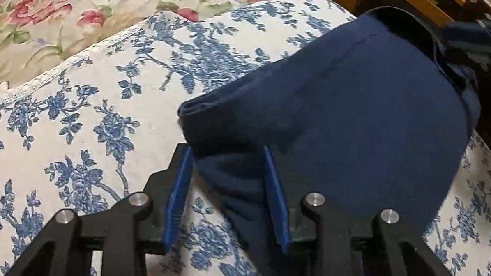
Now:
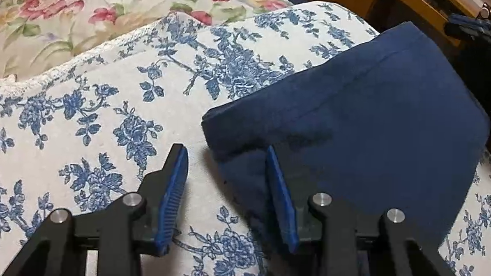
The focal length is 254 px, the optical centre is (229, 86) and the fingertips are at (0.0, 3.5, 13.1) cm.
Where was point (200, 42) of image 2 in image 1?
[177, 39]
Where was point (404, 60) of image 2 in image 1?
[380, 44]
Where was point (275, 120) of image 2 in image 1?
[252, 113]
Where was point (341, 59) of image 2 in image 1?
[313, 46]
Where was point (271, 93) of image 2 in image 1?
[246, 84]
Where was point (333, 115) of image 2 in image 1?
[310, 105]
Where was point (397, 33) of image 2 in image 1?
[372, 18]
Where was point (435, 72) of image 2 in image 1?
[414, 54]
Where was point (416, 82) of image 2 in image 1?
[393, 66]
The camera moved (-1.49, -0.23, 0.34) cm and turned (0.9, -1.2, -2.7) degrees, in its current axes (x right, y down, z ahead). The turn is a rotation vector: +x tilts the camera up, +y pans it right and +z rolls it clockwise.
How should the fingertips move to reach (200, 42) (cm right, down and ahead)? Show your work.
Same point in image 1: (177, 39)
Lens distortion: too large to triangulate
Estimated depth ≈ 22.0 cm
Right of the camera = (x − centre x) × depth / focal length = (200 − 229) × 22.0 / 254 = -2.5 cm
Down from the camera = (y − centre y) × depth / focal length = (42 − 86) × 22.0 / 254 = -3.8 cm
From the fingertips = (right, down, depth) − fingertips = (-2.5, -3.8, 22.0) − (0.0, 3.5, 13.1) = (-2.5, -7.3, 8.9) cm
Between the fingers? no
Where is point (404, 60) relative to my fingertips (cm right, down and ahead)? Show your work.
Same point in image 1: (380, 44)
Lens distortion: too large to triangulate
Estimated depth ≈ 16.6 cm
Right of the camera ≈ 13.9 cm
Down from the camera ≈ -2.1 cm
From the fingertips = (right, down, depth) − fingertips = (13.9, -2.1, 16.6) − (0.0, 3.5, 13.1) = (13.9, -5.6, 3.5) cm
Between the fingers? no
